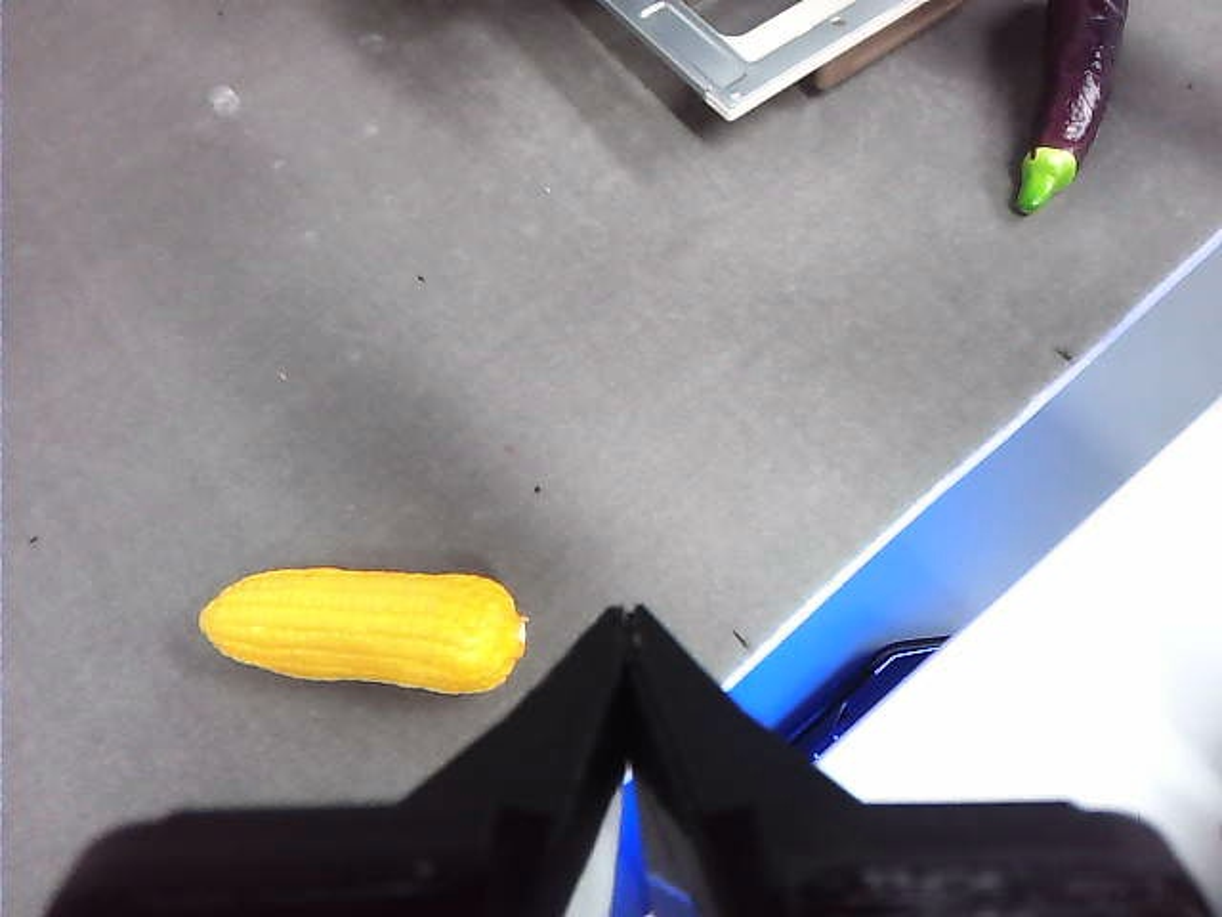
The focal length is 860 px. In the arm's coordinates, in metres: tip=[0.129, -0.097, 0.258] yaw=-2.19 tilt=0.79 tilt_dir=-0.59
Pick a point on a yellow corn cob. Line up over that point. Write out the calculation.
Yellow corn cob: pixel (440, 631)
Where the gripper would land: (650, 797)
Gap right in the picture ~ -0.080 m
Gap up in the picture ~ 0.057 m
Picture right, in the arm's axes = (cos(yaw), sin(yaw)) = (cos(-2.19), sin(-2.19)) = (-0.580, -0.814)
Picture up, in the arm's axes = (-sin(yaw), cos(yaw)) = (0.814, -0.580)
Move = gap right * picture right + gap up * picture up = -0.080 * (-0.580, -0.814) + 0.057 * (0.814, -0.580) = (0.093, 0.032) m
Goal = tip + move = (0.129, -0.097) + (0.093, 0.032) = (0.222, -0.065) m
Distance to move = sqrt(0.093**2 + 0.032**2) = 0.098 m
Lined up to begin with (within 0.02 m)? 0.098 >= 0.02, so no
